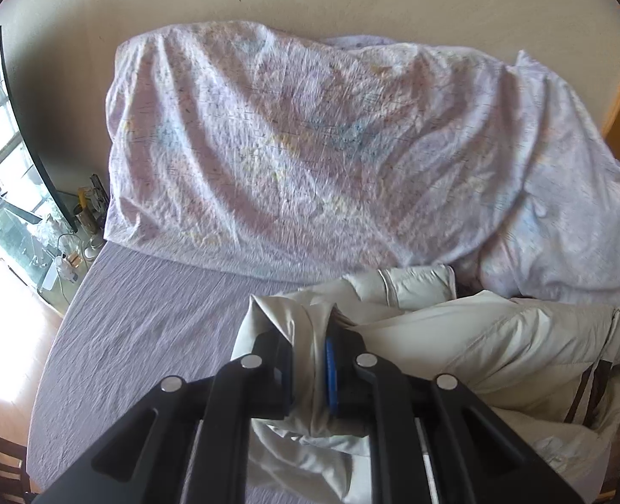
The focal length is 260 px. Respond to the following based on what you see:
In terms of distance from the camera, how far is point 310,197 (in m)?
0.274

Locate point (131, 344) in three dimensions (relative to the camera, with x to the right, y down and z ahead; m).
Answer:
(-0.223, 0.118, 0.258)

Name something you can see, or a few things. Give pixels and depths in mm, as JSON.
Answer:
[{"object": "jacket", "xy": [501, 352], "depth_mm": 101}]

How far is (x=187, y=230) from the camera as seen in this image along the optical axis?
334mm

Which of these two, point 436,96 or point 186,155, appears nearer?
point 436,96

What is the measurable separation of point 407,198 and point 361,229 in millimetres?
62

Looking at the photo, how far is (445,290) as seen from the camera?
0.964 ft

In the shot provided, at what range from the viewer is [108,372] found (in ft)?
0.756

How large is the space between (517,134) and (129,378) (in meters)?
0.563

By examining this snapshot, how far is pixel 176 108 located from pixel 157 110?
41mm

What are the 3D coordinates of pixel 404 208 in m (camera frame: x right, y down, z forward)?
(0.102, -0.047, 0.269)

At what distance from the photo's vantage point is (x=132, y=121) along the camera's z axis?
257 millimetres

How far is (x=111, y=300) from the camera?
28.6 centimetres

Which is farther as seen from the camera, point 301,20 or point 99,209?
point 99,209

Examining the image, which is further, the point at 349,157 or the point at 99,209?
the point at 99,209

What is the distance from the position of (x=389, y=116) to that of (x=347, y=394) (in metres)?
0.246

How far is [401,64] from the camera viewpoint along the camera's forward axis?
20.7 centimetres

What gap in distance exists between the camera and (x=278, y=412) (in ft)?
0.227
